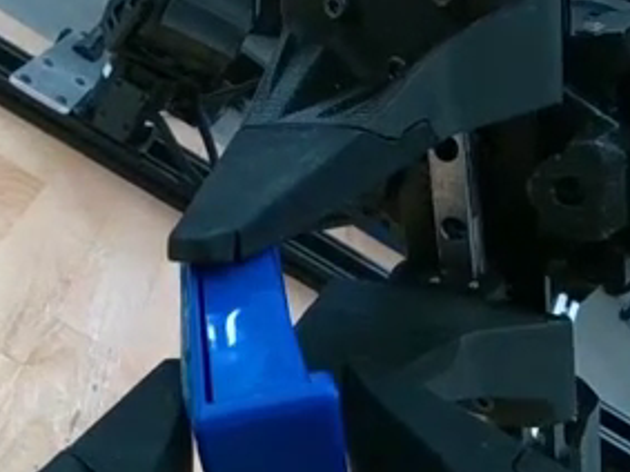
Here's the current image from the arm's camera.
Between the point at (306, 330) and the point at (406, 464), the one closer to the camera is the point at (406, 464).
From where the picture was taken, the point at (515, 406) is about 169mm away.
The distance separating the point at (406, 464) and the point at (306, 330) is roughly 77mm.
The camera is separated from the point at (181, 92) by 537mm.
The z-distance from the camera to the point at (105, 259) is 434mm.
Of the point at (123, 379) and the point at (522, 332), nearest the camera position is the point at (522, 332).
